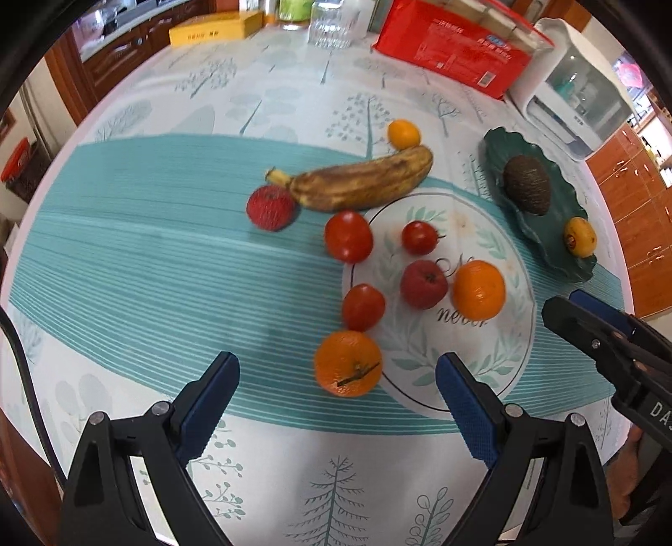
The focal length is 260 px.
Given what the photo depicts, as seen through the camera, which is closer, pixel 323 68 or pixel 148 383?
pixel 148 383

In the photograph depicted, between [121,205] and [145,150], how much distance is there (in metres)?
0.070

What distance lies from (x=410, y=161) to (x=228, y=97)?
0.225 meters

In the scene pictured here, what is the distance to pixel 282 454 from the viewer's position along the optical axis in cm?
13.9

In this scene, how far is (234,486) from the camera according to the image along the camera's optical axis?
12.5 cm

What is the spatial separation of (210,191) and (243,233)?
5.3 cm

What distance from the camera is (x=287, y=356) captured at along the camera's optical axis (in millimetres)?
160

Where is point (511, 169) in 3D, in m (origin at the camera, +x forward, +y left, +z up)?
(0.212, -0.192, 0.126)

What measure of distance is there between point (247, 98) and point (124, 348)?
0.280 meters

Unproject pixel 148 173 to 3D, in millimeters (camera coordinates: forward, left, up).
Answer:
(181, 176, 105)

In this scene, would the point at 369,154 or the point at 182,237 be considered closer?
the point at 182,237

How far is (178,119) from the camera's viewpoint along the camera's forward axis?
0.676 ft

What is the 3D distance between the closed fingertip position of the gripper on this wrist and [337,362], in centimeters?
0.7

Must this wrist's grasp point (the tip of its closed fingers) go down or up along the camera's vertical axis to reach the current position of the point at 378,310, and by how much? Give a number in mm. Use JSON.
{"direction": "up", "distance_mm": 19}

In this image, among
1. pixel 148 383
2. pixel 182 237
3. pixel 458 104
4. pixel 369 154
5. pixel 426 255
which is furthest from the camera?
pixel 458 104

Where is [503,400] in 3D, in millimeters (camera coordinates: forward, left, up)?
(173, -147, -101)

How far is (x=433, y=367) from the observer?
0.173 m

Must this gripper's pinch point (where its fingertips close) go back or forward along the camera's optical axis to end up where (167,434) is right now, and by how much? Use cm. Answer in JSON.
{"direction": "back", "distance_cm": 7.4}

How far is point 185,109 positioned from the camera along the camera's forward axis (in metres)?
0.212

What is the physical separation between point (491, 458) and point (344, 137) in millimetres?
265

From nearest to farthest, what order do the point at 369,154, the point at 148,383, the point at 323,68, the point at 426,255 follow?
the point at 148,383 < the point at 426,255 < the point at 369,154 < the point at 323,68

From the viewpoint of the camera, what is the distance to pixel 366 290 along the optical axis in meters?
0.157

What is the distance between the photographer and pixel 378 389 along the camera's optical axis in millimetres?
162

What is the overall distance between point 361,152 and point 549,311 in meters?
0.205

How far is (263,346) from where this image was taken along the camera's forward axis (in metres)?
0.159

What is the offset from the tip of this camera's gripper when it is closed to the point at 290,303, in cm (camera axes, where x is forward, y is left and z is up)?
(3.9, 2.9, 2.2)
